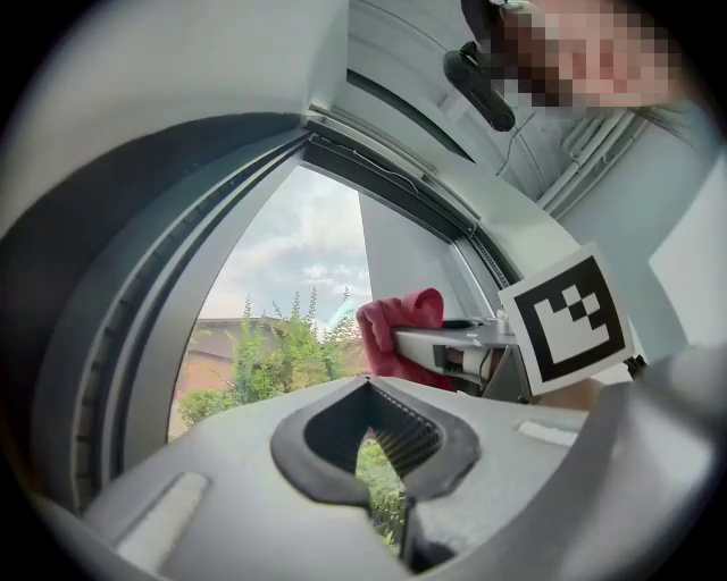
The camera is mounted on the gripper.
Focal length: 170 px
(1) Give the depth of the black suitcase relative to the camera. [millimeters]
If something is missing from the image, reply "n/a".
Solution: n/a
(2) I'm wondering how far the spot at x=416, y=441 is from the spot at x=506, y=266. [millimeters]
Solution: 648 millimeters.
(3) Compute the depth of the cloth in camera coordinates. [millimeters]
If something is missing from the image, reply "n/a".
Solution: 165 millimeters.
